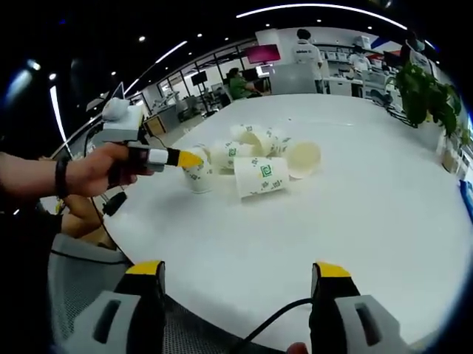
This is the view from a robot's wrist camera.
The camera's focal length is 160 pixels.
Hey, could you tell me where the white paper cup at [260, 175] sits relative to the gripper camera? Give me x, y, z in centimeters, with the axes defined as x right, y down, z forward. [3.4, -1.9, 23.3]
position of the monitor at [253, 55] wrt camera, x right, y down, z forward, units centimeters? [27.9, -229.7, 194.6]
